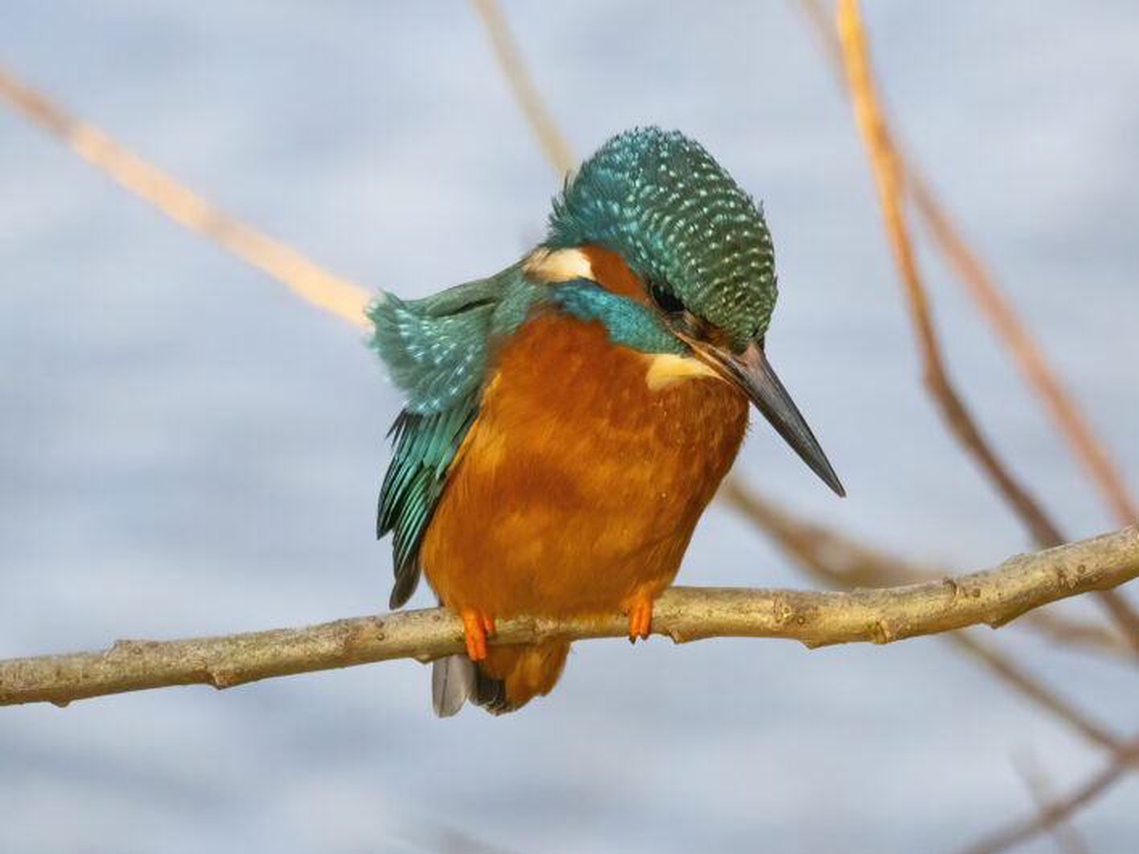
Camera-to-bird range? approximately 0.524 metres
